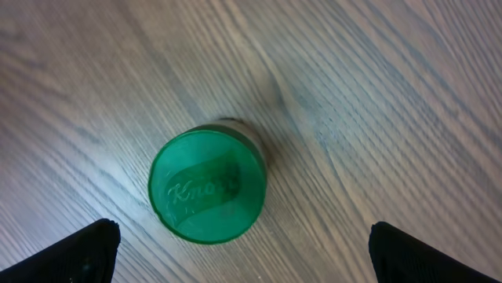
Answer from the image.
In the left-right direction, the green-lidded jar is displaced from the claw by 2 centimeters to the left.
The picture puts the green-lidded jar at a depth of 14 centimeters.
